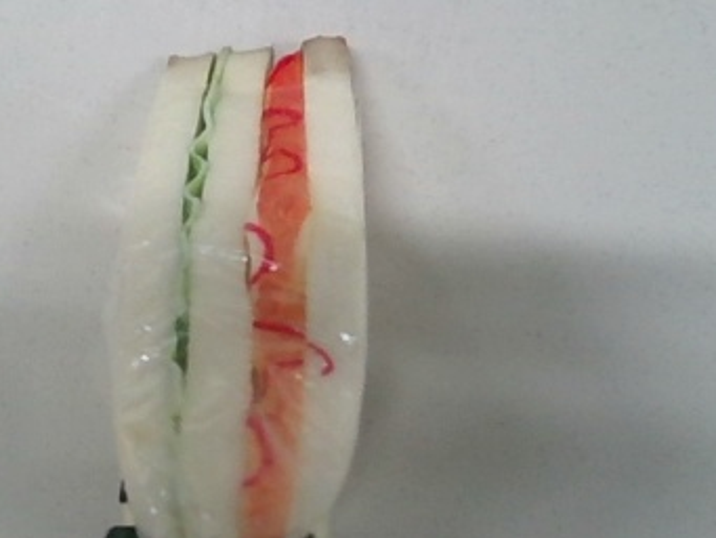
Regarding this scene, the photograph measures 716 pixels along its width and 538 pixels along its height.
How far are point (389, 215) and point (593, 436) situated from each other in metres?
0.085

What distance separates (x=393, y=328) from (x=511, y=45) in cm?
7.8

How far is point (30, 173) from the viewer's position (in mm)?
211

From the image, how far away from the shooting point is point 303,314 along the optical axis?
14.0 cm

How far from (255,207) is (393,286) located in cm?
8.1

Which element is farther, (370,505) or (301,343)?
(370,505)

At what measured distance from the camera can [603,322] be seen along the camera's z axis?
0.225 metres

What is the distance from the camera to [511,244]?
0.721ft

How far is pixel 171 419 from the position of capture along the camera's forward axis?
5.29 inches

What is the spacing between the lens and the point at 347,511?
0.769 ft

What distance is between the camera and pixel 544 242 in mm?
220

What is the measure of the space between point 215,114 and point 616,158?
0.108 metres

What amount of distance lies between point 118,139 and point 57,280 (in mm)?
43

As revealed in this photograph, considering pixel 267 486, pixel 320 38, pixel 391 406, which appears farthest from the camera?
pixel 391 406

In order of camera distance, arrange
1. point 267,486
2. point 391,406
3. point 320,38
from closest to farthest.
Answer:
point 267,486 → point 320,38 → point 391,406

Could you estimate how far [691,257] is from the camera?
0.222 meters

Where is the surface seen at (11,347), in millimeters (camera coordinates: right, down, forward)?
(-98, 22, 220)

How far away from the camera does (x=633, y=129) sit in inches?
8.46

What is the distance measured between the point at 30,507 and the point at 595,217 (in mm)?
180

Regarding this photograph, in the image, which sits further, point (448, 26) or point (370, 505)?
point (370, 505)

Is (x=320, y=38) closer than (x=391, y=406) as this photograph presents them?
Yes

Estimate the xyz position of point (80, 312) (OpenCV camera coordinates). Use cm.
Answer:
(-7.7, 1.2, 21.9)

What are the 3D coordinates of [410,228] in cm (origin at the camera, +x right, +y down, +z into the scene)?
(1.3, -1.1, 21.8)
